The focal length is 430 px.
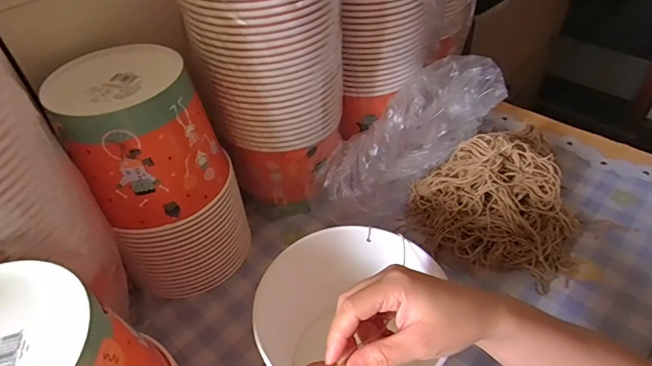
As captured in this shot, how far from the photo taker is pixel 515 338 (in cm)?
30.5

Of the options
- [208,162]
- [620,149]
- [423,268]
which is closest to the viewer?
[423,268]

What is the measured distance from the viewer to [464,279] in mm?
527

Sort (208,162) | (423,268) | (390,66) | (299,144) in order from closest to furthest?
(423,268), (208,162), (299,144), (390,66)

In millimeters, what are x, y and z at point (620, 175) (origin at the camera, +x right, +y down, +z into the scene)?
(449, -11, 658)

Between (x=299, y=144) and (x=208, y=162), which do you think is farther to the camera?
(x=299, y=144)

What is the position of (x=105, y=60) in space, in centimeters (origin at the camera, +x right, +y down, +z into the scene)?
(-22.6, -12.6, 44.2)

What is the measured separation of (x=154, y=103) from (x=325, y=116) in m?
0.193

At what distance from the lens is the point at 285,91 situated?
1.508ft

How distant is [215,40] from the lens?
1.397 ft

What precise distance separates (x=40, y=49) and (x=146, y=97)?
13.4cm

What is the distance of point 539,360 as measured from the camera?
0.321 m

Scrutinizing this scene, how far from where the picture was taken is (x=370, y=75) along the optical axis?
57.6 cm

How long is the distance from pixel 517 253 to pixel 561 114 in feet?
7.271

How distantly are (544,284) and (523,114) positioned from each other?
37.6 cm

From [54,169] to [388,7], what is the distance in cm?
39.5

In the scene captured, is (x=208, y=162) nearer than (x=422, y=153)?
Yes

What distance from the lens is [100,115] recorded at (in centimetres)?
38.1

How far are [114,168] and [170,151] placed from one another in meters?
0.051

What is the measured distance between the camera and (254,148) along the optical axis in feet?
1.678

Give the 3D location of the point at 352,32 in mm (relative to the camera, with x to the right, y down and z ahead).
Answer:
(33, -185, 531)

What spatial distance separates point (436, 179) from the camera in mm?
559
